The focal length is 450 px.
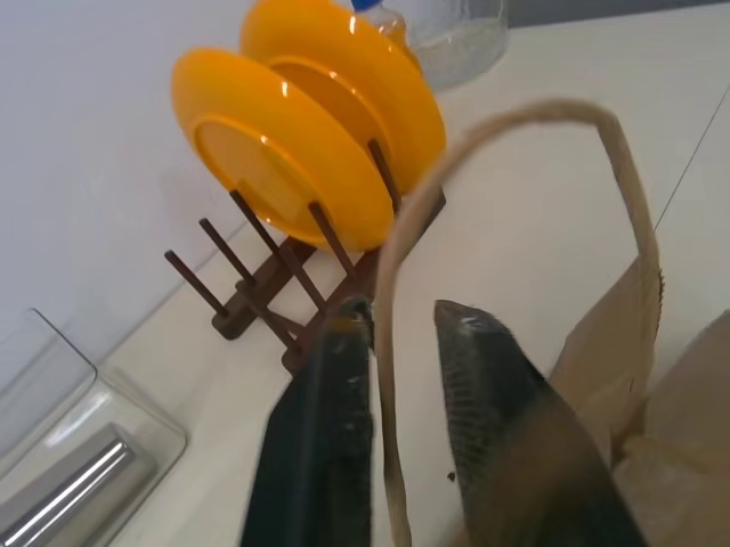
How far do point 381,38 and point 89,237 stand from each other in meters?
0.33

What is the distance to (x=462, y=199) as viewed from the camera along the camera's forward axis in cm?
39.3

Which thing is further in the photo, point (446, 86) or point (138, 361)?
point (446, 86)

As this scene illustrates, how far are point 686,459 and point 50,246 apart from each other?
1.617 ft

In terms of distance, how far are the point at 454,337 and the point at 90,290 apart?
18.10 inches

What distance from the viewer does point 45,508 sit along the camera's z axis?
11.28 inches

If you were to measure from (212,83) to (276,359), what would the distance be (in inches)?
8.24

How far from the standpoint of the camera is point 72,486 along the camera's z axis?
295 mm

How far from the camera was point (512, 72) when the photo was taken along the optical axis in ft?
1.69

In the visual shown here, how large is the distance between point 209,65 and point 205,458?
264 millimetres

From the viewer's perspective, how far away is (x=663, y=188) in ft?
1.04

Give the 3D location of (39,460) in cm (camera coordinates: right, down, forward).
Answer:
(-28.4, 16.1, 38.5)

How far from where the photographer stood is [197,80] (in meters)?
0.26

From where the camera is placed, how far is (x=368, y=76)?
11.27 inches

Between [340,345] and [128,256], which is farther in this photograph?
[128,256]

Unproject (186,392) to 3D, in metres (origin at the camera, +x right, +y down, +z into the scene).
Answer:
(-0.152, 0.099, 0.379)

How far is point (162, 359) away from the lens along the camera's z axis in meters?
0.42

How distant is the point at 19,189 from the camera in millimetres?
382

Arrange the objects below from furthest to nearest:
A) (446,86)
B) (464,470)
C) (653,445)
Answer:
(446,86)
(653,445)
(464,470)

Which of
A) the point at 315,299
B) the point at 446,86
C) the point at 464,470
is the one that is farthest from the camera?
the point at 446,86

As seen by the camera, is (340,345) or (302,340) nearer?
(340,345)

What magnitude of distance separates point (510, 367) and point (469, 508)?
0.077 ft

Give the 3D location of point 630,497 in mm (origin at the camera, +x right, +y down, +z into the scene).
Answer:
(120, 101, 202)
